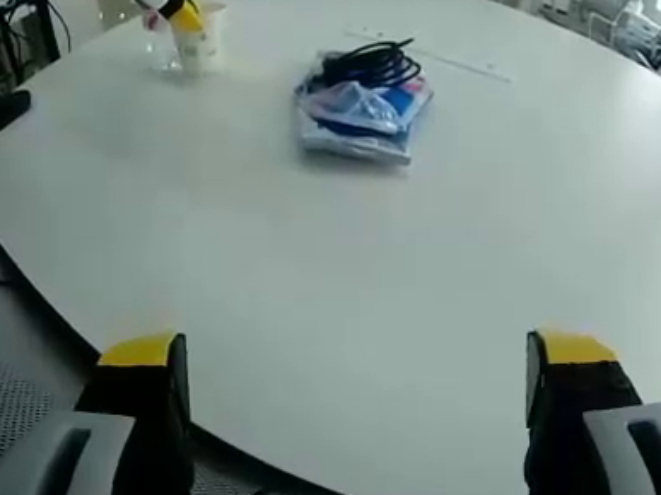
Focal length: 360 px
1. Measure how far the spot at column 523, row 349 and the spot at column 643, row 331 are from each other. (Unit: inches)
5.3 inches
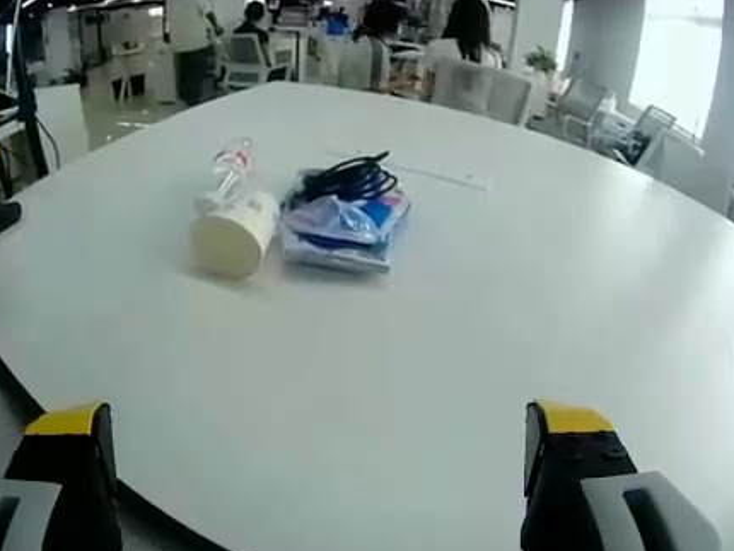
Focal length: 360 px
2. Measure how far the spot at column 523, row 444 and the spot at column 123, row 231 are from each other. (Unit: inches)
18.0 inches
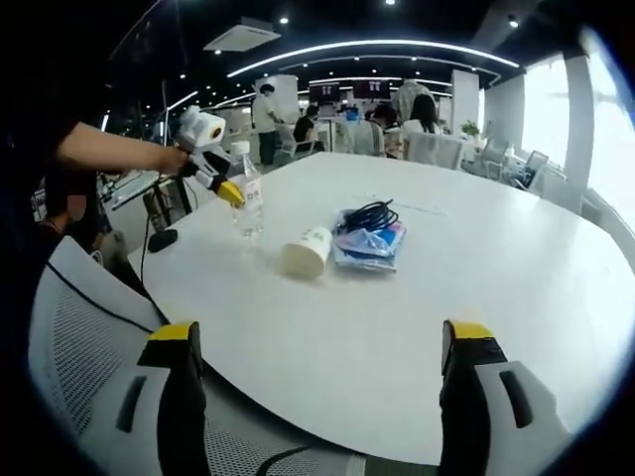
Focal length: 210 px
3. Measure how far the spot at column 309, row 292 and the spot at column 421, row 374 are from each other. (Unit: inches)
8.1 inches
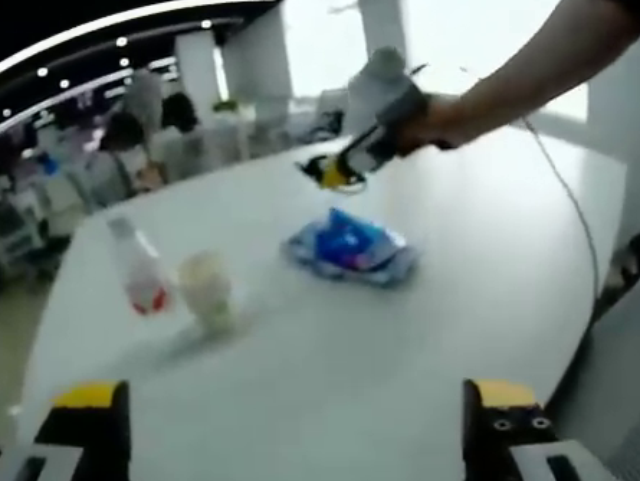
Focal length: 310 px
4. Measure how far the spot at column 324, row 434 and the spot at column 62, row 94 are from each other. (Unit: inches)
252.0 inches
